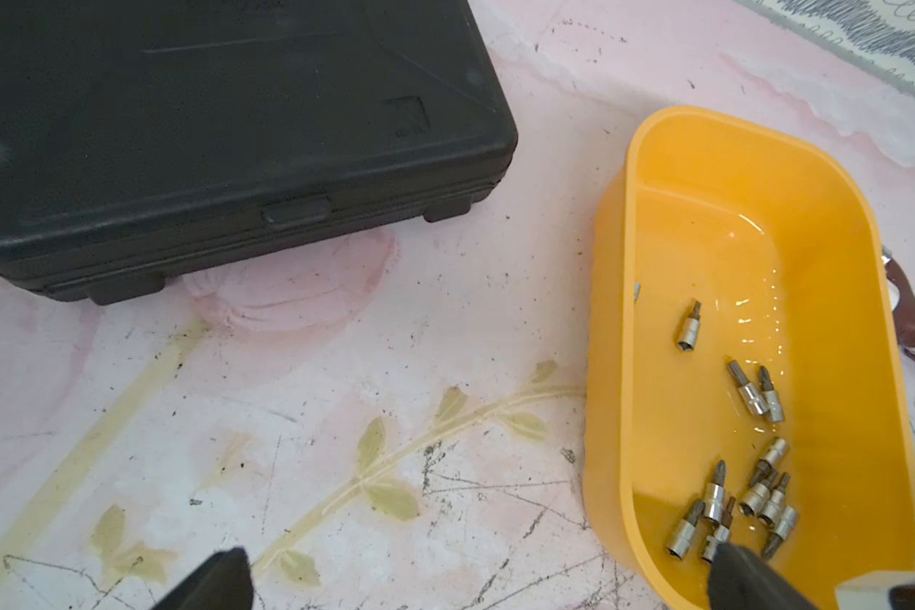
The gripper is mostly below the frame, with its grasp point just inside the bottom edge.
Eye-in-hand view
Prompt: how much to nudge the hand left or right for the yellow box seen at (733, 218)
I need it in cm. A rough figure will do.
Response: right 18 centimeters

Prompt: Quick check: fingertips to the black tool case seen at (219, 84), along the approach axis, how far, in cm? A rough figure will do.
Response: 17 centimeters

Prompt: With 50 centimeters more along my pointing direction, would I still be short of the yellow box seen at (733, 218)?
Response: nope

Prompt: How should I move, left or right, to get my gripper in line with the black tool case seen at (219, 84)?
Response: left

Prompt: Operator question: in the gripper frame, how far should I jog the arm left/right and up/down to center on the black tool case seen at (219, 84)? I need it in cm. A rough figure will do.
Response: left 11 centimeters; up 7 centimeters

